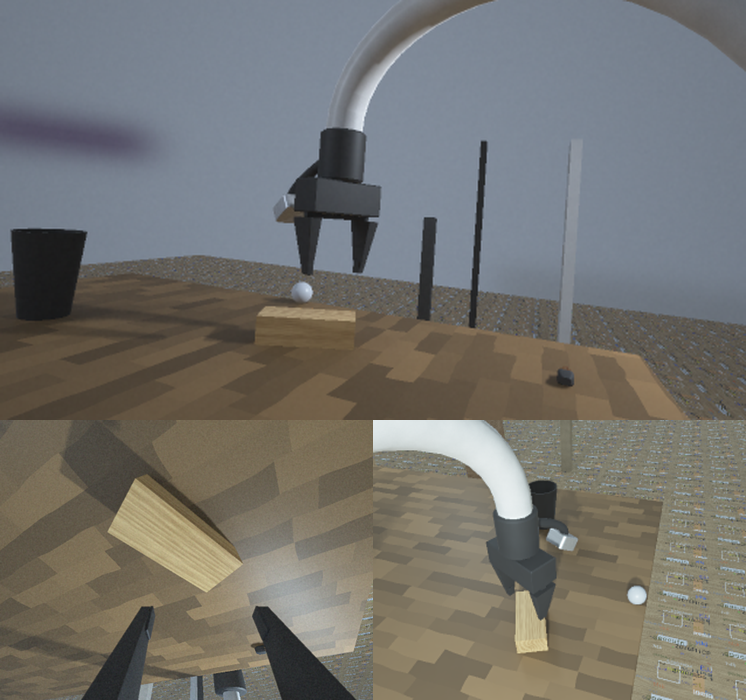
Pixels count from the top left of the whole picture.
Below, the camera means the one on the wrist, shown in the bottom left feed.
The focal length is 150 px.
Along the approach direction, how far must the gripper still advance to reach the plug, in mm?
Approximately 77 mm.
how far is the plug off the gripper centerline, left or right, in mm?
Right 133 mm.
